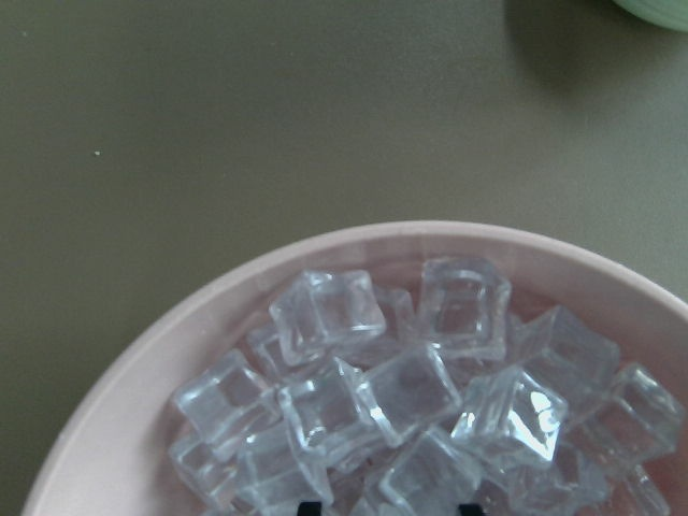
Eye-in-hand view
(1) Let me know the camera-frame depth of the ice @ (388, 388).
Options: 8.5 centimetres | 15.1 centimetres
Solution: 15.1 centimetres
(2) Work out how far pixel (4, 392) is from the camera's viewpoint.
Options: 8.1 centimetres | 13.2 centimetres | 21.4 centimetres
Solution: 21.4 centimetres
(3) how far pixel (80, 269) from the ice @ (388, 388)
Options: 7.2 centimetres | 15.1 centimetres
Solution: 15.1 centimetres
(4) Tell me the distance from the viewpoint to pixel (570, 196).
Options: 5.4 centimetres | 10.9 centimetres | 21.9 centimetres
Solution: 21.9 centimetres
